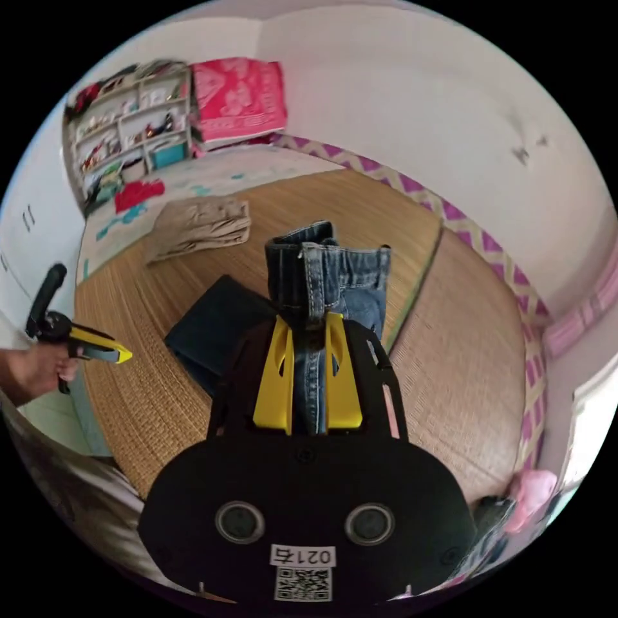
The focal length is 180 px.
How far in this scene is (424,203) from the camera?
4.040ft

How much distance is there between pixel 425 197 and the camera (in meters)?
1.195

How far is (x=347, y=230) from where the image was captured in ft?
2.769

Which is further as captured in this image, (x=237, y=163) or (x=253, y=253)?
(x=237, y=163)

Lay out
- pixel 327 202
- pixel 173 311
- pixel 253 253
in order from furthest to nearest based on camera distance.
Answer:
pixel 327 202 → pixel 253 253 → pixel 173 311

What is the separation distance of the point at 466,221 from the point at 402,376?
1.492 meters

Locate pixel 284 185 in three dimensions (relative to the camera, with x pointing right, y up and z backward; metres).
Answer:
(-0.183, 0.843, -1.007)

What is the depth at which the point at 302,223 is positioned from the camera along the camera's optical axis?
79.5cm

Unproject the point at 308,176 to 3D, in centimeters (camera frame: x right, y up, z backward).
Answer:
(-2.9, 106.1, -115.7)

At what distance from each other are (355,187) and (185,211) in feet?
3.819

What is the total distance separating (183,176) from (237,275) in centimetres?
136.9

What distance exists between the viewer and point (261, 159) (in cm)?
127.1

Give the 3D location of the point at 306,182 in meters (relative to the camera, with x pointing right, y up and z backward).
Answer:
(-0.044, 0.926, -1.078)

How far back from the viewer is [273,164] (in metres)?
1.223

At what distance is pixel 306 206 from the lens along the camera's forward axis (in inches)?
35.40

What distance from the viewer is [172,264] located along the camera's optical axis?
0.534m

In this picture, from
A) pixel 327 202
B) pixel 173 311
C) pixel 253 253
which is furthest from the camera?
pixel 327 202

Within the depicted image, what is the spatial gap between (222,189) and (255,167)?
19.14 inches

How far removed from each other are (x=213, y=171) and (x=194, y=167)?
317 millimetres

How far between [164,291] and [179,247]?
0.195m

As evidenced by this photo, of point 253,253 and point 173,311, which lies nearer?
point 173,311

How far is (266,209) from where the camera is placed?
0.833 meters
